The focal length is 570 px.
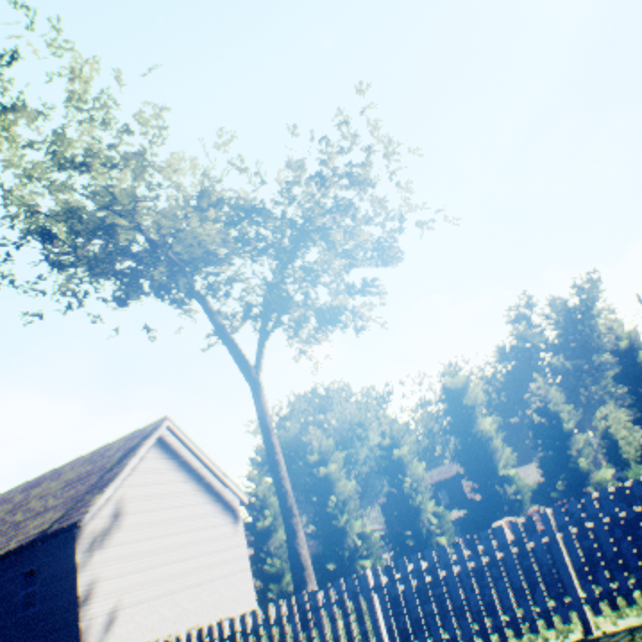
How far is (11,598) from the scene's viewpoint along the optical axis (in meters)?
26.7

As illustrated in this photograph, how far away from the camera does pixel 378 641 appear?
8183 mm

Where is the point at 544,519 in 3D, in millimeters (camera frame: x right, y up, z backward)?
(2895, -2472, -7312)

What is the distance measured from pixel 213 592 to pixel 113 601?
573 centimetres

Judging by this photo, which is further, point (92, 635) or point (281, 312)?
point (92, 635)

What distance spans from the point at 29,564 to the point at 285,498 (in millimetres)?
12308

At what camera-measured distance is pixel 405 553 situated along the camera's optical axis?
1462 inches

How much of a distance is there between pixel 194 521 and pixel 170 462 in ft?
10.1

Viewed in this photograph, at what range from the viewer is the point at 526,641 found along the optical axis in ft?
24.7

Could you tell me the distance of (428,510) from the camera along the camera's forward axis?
125 ft

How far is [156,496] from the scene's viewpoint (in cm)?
2965

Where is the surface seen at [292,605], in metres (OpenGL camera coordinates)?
(-0.29, -3.95, -8.93)

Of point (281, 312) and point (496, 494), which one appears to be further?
point (496, 494)

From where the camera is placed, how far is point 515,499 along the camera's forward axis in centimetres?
3440

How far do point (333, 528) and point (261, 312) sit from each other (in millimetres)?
23109

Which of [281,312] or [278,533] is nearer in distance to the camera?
[281,312]

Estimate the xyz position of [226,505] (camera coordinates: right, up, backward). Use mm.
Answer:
(-4625, -9478, -33344)

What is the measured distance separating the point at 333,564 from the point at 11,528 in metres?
18.5

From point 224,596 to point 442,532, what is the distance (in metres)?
13.9

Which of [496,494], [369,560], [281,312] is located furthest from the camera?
[369,560]

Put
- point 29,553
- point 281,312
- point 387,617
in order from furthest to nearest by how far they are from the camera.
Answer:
point 29,553, point 281,312, point 387,617

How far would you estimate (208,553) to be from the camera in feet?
102

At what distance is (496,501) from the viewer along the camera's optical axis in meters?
35.0
